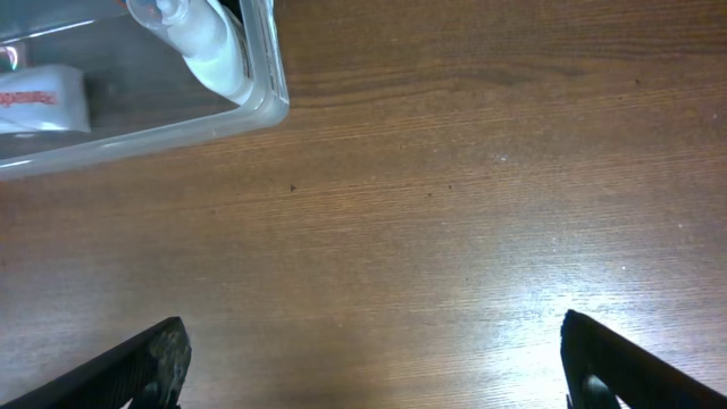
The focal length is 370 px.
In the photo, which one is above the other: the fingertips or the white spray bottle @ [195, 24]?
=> In the photo, the white spray bottle @ [195, 24] is above the fingertips.
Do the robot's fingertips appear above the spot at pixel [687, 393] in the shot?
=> Yes.
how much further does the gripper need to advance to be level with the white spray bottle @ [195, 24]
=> Around 13.4 centimetres to go.
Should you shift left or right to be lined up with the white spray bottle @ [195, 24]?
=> Hmm, left.
